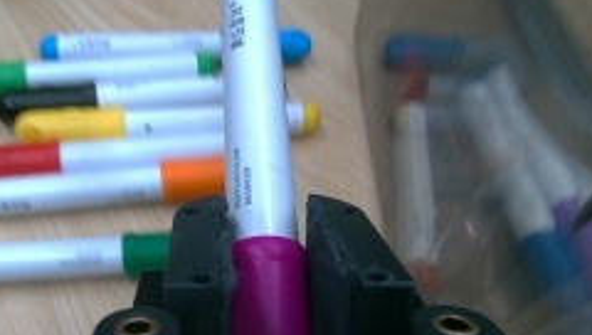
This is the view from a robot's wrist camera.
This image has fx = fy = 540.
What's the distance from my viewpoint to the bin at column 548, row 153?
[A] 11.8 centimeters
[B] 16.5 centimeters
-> [A]
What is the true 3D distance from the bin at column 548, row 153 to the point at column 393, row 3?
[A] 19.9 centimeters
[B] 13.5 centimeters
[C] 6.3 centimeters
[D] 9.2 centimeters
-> [B]
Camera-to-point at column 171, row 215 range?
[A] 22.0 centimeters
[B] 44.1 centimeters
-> [A]
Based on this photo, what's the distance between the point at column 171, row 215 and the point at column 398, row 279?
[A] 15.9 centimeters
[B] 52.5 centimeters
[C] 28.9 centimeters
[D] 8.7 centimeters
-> [A]
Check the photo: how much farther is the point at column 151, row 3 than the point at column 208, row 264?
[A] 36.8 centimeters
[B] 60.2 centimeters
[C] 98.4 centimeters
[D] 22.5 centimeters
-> [D]
